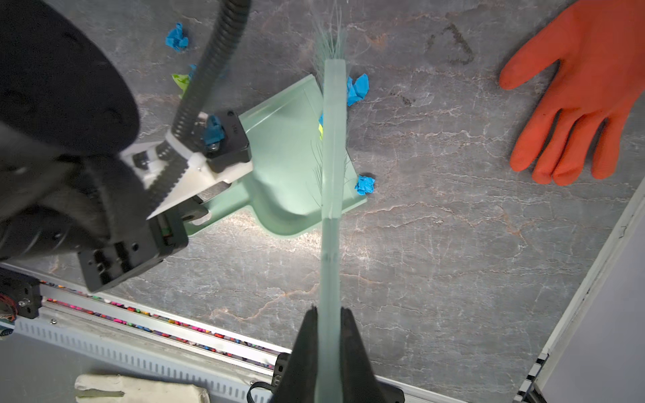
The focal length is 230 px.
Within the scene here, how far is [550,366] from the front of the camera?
35.3cm

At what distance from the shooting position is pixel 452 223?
272 millimetres

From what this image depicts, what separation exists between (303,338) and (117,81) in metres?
0.126

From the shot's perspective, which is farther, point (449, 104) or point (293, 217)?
point (293, 217)

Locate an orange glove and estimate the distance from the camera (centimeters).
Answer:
(586, 87), 20.7 centimeters

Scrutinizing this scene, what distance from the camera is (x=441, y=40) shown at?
0.231 m

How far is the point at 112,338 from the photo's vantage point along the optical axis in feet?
1.239

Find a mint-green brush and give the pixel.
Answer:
(332, 210)

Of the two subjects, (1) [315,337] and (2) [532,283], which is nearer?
(1) [315,337]

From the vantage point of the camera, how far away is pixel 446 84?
0.239 metres

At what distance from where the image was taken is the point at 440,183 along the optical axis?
0.263 meters

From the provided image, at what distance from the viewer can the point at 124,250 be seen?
0.163 metres

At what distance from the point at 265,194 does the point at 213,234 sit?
0.321ft

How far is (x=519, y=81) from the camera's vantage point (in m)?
0.220

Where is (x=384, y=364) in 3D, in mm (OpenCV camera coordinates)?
(85, 233, 331)

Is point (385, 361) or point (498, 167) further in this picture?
point (385, 361)

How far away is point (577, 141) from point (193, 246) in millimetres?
462

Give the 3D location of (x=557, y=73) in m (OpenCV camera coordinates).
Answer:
(0.226, -0.110, 0.221)

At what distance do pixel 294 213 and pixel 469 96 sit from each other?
0.231 metres
